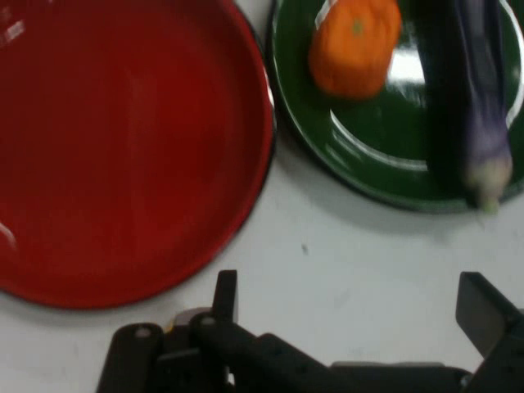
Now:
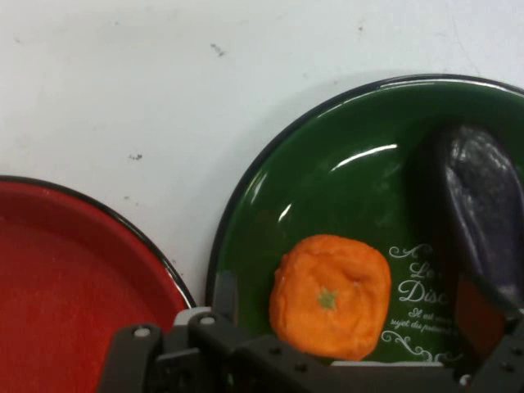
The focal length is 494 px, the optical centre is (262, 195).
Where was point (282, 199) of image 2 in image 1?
out of view
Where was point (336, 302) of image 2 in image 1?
[363, 29]
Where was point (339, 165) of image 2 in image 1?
out of view
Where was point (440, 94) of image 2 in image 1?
out of view
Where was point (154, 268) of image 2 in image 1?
[229, 12]
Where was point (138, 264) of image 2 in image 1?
[216, 13]
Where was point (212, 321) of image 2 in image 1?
on the gripper
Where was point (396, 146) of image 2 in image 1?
out of view
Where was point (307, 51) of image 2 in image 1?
out of view
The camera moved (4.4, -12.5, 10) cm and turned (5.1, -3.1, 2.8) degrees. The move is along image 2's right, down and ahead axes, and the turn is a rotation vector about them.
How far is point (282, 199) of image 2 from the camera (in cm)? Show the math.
Match in image 1: out of view, so can't triangulate
Depth ≈ 26.4 cm
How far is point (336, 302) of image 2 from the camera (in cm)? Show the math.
Match in image 1: (363, 29)
Lens distortion: small
Corrected for the turn = (363, 29) rotated by (-5.1, 3.1, -2.8) degrees = (381, 70)
Parallax in y = 70 - 302 = -232 px
Pixels from centre = 70 - 195 = -125 px
Depth = (focal length * move down - pixels from centre * move ahead) / parallax = (494 * (-12.5) - (-125) * 10) / (-232) = (-6175 - (-1250)) / (-232) = -4925 / (-232) = 21.2 cm
